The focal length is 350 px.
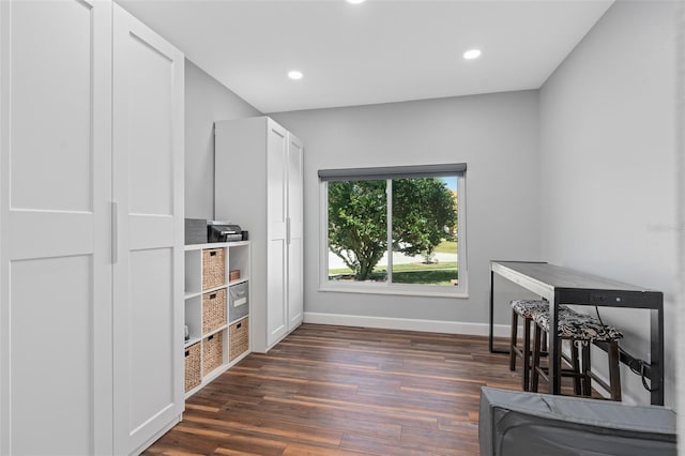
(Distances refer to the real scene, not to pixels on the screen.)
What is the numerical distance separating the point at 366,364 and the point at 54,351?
6.95 ft

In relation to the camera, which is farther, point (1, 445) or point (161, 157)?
point (161, 157)

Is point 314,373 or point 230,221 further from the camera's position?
point 230,221

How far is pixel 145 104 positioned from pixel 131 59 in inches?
8.2

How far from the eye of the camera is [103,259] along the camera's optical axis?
5.04ft

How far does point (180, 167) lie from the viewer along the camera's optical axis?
2039mm

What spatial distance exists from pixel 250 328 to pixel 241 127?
1.82 meters

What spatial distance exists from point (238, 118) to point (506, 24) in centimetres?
254

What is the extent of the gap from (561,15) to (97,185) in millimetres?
2902

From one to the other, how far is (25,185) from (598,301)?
249 centimetres

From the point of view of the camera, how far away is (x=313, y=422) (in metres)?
2.05

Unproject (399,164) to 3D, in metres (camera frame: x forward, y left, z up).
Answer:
(3.84, -0.63, 0.70)

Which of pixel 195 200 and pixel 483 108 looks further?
pixel 483 108

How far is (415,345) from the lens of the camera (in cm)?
333

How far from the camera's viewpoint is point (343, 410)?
2.18 metres

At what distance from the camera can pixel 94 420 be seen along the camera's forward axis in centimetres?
149

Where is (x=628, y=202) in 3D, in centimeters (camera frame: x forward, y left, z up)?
(206, -169, 15)

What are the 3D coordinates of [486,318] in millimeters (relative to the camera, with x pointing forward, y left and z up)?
(3613, -1486, -934)

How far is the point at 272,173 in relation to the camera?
127 inches

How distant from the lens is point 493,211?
3.61 meters

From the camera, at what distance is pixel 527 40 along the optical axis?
2607 millimetres

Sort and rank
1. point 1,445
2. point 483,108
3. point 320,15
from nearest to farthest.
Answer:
point 1,445, point 320,15, point 483,108

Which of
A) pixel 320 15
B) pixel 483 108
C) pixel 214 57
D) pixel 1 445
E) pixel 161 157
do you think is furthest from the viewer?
pixel 483 108
